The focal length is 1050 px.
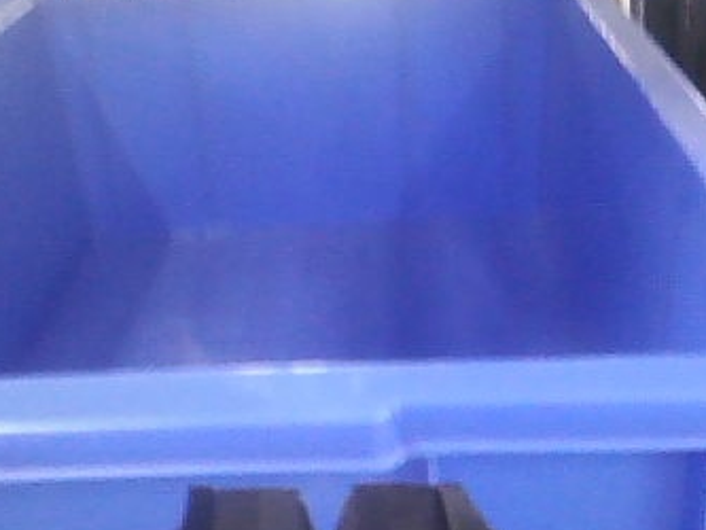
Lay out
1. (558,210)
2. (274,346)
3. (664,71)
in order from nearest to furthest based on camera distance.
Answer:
(664,71) < (274,346) < (558,210)

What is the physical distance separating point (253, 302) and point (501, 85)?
0.690 feet

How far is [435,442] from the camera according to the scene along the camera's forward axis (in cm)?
24.7

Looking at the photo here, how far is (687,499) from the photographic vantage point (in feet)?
0.854

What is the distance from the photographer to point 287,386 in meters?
0.250

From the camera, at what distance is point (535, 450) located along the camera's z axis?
247 mm

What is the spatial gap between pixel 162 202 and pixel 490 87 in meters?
0.232

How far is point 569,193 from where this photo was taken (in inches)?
23.15

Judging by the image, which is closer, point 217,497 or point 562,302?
point 217,497

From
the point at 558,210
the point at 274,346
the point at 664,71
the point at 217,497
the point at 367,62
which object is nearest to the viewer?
the point at 217,497

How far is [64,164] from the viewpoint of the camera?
2.202ft

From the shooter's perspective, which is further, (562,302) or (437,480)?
(562,302)

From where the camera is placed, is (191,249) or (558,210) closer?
(558,210)

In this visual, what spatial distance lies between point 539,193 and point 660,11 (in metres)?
0.371

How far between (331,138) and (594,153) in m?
0.221

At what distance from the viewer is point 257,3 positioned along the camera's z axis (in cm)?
65.4

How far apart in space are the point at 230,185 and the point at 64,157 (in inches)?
4.29

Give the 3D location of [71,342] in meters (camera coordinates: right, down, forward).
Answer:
(-0.162, 0.044, 0.598)

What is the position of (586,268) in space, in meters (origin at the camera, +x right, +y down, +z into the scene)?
(0.121, 0.002, 0.548)

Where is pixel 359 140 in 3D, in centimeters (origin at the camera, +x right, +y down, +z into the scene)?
(0.4, -8.2, 69.0)

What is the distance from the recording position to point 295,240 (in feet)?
2.281

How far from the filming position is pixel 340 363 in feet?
1.846

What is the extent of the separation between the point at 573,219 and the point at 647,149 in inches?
6.47
